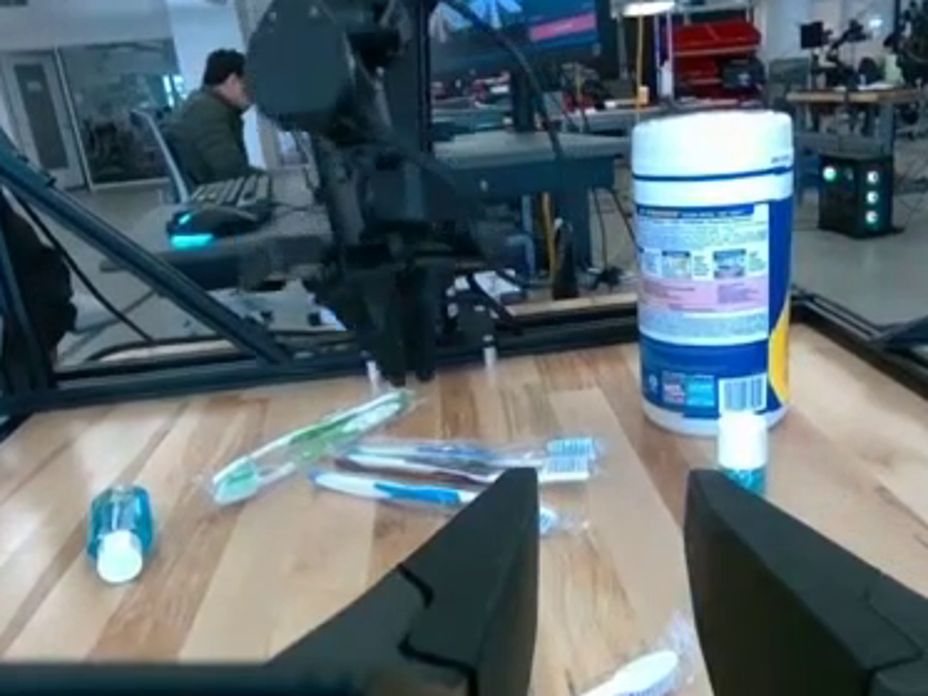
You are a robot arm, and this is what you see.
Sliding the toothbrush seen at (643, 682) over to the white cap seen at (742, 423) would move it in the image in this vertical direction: up.
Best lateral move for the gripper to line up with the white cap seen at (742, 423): right.
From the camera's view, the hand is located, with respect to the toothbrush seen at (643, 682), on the left.
